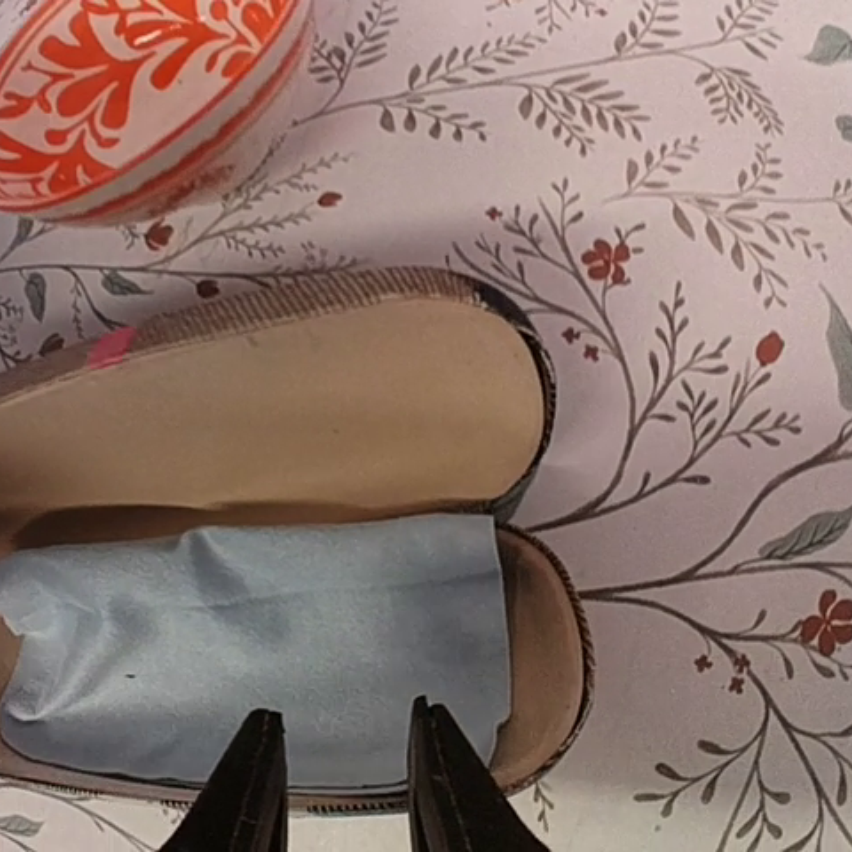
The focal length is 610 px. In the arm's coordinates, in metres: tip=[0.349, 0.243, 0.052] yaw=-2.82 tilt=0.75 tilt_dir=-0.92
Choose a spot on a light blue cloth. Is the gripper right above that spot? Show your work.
Light blue cloth: at (325, 625)
Where the gripper would land: (377, 706)
Offset right in the picture ≈ -0.011 m
Offset up in the picture ≈ 0.017 m
Picture right, in the arm's axes = (cos(yaw), sin(yaw)) = (cos(-2.82), sin(-2.82)) = (-0.949, -0.316)
Picture up, in the arm's axes = (-sin(yaw), cos(yaw)) = (0.316, -0.949)
Move = offset right × picture right + offset up × picture up = -0.011 × (-0.949, -0.316) + 0.017 × (0.316, -0.949) = (0.016, -0.013) m
Target = tip + move = (0.349, 0.243) + (0.016, -0.013) = (0.365, 0.230) m
Length of the move = √(0.016² + (-0.013)²) = 0.021 m
Lined up (within 0.02 m)? 0.021 ≥ 0.02, so no
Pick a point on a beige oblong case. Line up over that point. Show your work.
Beige oblong case: at (345, 398)
Where the gripper would land: (377, 706)
Offset right in the picture ≈ 0.000 m
Offset up in the picture ≈ 0.059 m
Picture right, in the arm's axes = (cos(yaw), sin(yaw)) = (cos(-2.82), sin(-2.82)) = (-0.949, -0.316)
Picture up, in the arm's axes = (-sin(yaw), cos(yaw)) = (0.316, -0.949)
Move = offset right × picture right + offset up × picture up = 0.000 × (-0.949, -0.316) + 0.059 × (0.316, -0.949) = (0.019, -0.056) m
Target = tip + move = (0.349, 0.243) + (0.019, -0.056) = (0.368, 0.187) m
Length of the move = √(0.019² + (-0.056)²) = 0.059 m
Lined up before moving (within 0.02 m)? 0.059 ≥ 0.02, so no
